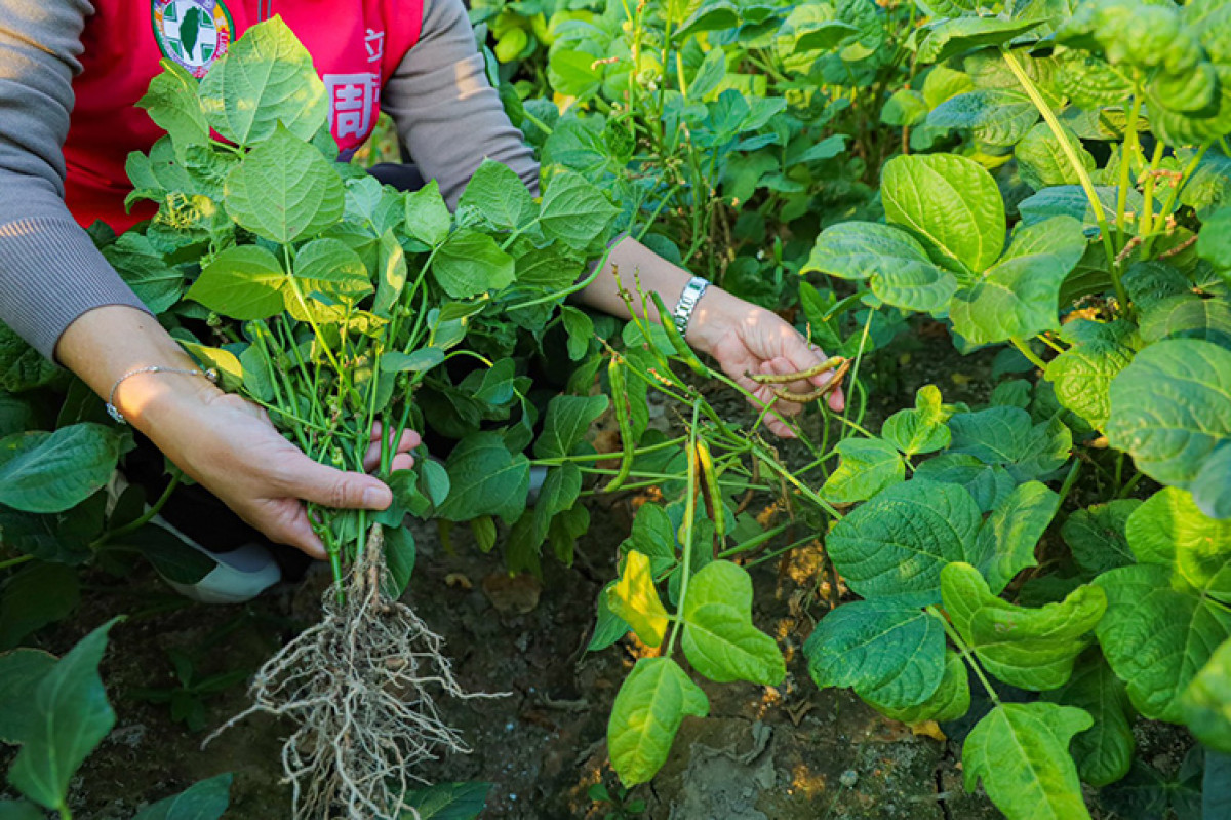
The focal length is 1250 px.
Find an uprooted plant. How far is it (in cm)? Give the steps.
Location: (353, 369)
Edge pixels: (279, 25), (408, 807)
Size in pixels = √((408 − 279)² + (807 − 25)²) = 793 px
True size ≈ 46.5 cm
Distance = focal length × true size / size in pixels = 1250 × 46.5 / 793 = 73.3 cm
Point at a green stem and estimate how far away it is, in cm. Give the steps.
Location: (688, 519)
Edge pixels: (669, 655), (698, 399)
Size in pixels = √((698 − 669)² + (655 − 399)²) = 258 px
True size ≈ 13.6 cm
Distance = focal length × true size / size in pixels = 1250 × 13.6 / 258 = 65.9 cm
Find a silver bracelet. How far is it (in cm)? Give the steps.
Location: (149, 369)
Edge pixels: (107, 400), (211, 368)
Size in pixels = √((211 − 107)² + (400 − 368)²) = 109 px
True size ≈ 6.4 cm
Distance = focal length × true size / size in pixels = 1250 × 6.4 / 109 = 73.4 cm
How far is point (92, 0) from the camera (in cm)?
81.7
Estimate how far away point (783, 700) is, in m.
0.87
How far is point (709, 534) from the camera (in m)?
0.72
